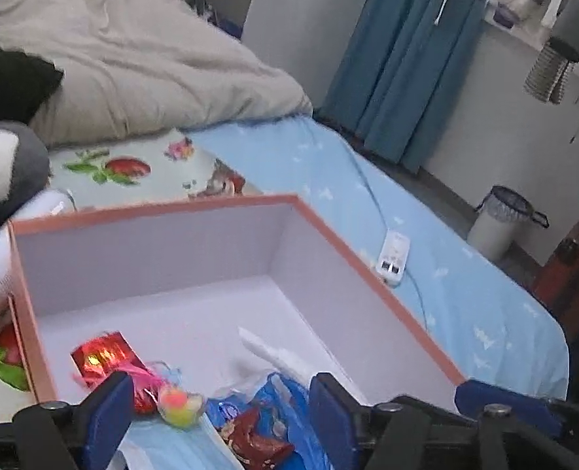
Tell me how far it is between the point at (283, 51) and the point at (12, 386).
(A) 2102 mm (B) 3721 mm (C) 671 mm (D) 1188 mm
A
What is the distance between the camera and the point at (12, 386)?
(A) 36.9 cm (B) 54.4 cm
A
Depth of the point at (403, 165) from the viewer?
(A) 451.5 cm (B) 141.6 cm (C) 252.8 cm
C
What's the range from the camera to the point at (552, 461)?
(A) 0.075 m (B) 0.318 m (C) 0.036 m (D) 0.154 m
A
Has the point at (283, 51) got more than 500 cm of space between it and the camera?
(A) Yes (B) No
B
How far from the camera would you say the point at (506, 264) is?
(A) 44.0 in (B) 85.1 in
B
